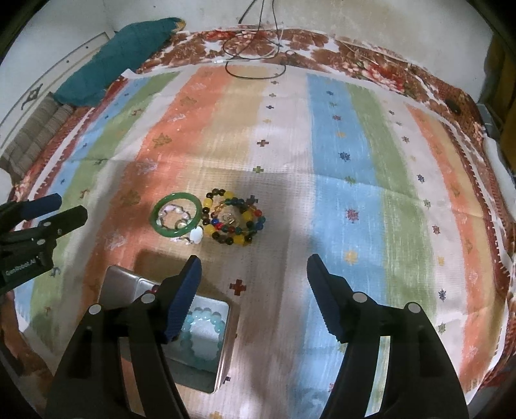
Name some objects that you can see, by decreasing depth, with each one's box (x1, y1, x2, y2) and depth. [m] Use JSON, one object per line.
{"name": "multicolored bead bracelet", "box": [201, 189, 266, 245], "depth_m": 0.248}
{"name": "green bangle", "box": [149, 192, 202, 238], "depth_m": 0.245}

